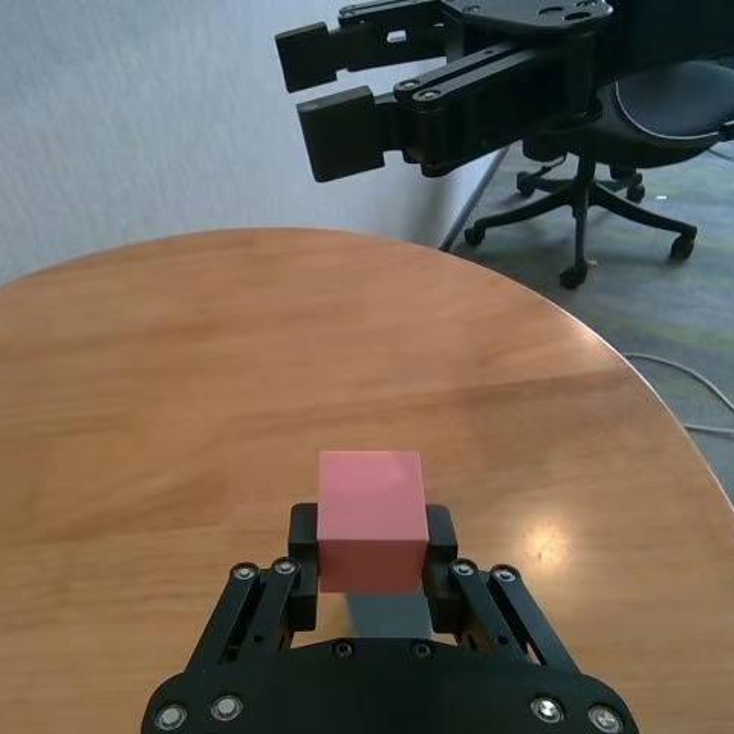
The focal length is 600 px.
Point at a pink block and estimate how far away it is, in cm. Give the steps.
Pixel: (372, 531)
Endpoints: (372, 451), (372, 591)
Size in pixels = 591 - 451 = 140 px
True size ≈ 3.8 cm
Distance from the camera = focal length * true size / size in pixels = 600 * 3.8 / 140 = 16.3 cm
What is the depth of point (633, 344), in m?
1.439
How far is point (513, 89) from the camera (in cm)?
14.2
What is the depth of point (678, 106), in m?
1.282
